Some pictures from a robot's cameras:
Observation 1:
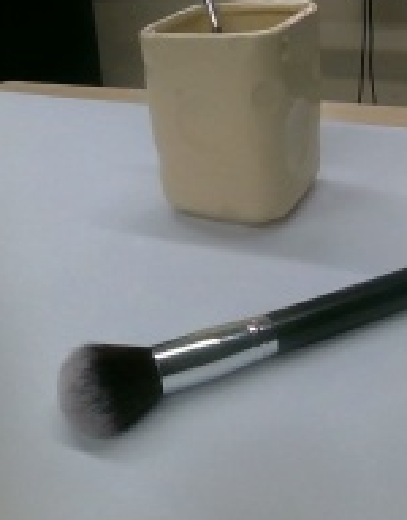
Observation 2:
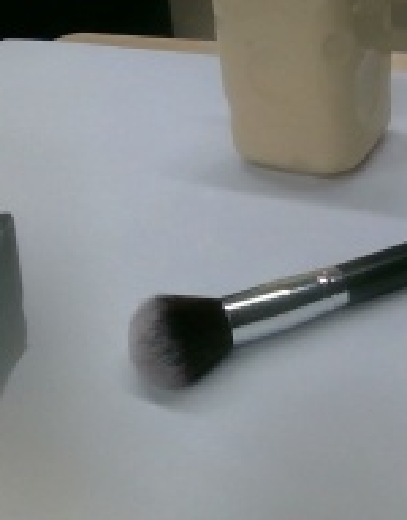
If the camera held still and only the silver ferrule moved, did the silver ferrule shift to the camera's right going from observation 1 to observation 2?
Yes.

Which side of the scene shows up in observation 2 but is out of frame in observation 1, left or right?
Left.

